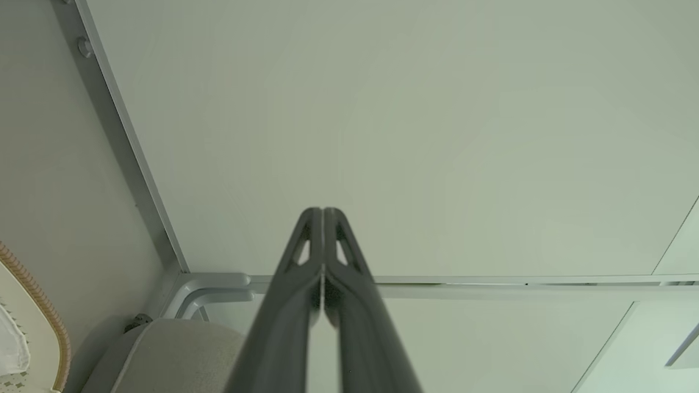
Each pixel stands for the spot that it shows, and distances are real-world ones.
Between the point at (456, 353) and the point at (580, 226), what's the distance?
About 47.2 centimetres.
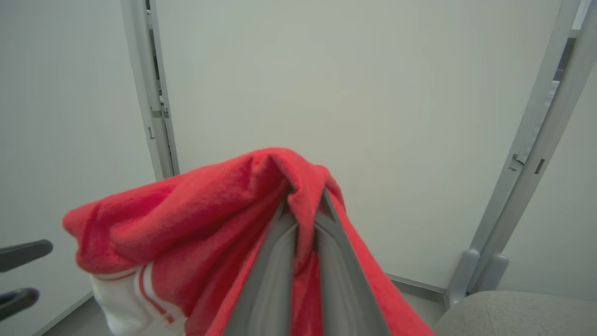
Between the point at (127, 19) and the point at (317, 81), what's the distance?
About 52.8 centimetres.
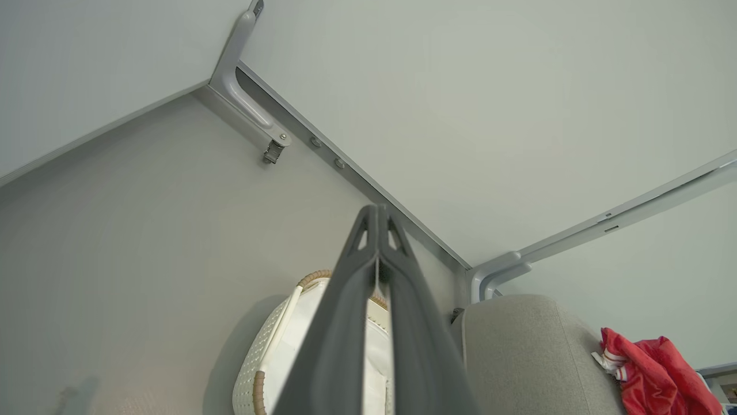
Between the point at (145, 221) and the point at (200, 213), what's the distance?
About 9.1 centimetres.
